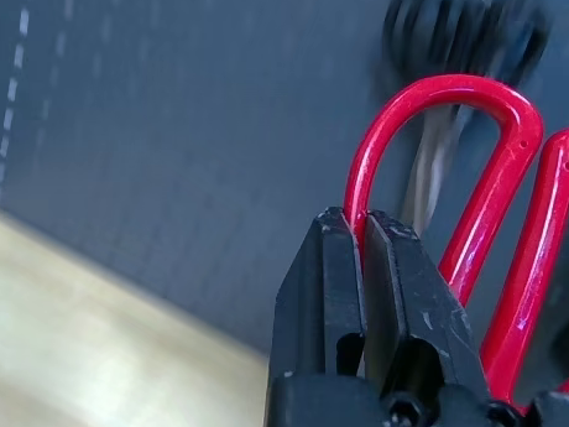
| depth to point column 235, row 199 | 31.2 centimetres. |
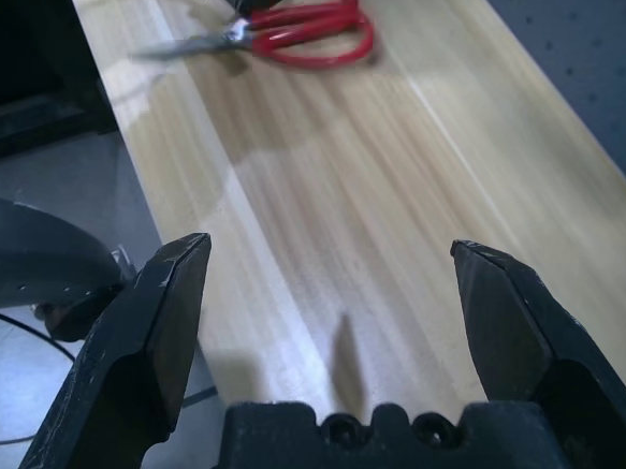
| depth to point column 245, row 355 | 21.4 centimetres. |
